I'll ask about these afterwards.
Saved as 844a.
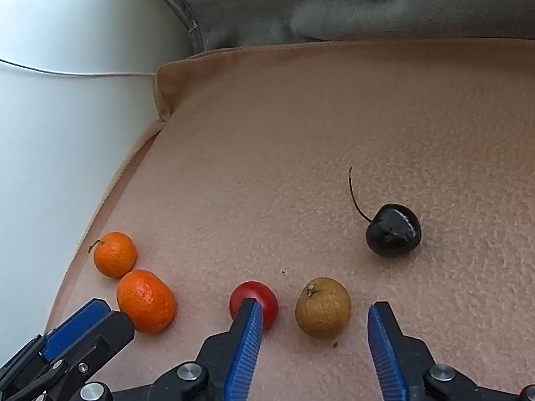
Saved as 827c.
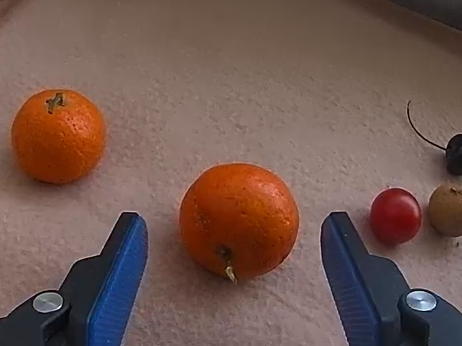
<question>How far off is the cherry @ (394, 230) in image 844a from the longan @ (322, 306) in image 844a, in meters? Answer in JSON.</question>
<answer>{"answer_m": 0.045}</answer>
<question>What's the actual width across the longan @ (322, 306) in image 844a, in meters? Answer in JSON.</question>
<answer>{"answer_m": 0.024}</answer>
